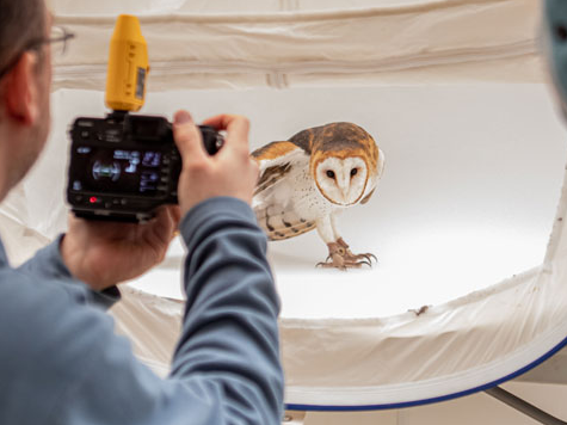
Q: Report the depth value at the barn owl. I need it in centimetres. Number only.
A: 203
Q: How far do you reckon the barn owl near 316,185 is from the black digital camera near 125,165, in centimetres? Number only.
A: 85
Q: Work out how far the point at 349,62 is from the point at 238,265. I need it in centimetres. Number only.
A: 73
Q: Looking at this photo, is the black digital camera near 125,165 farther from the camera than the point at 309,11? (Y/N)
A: N
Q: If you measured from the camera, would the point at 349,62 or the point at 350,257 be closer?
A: point at 349,62
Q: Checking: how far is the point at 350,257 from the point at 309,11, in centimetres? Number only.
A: 48
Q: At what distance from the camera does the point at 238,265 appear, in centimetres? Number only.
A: 107
